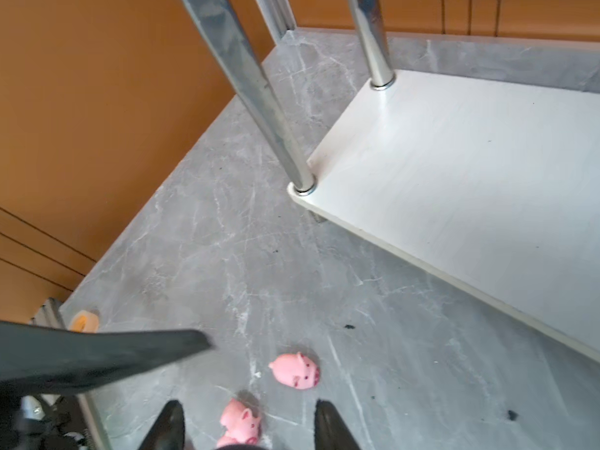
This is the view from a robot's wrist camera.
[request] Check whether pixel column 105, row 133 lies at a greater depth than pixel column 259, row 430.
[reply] yep
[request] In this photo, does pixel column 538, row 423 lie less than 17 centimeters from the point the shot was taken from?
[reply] nope
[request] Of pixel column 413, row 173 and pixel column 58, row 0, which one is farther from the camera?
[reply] pixel column 58, row 0
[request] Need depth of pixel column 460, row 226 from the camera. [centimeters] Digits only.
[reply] 31.2
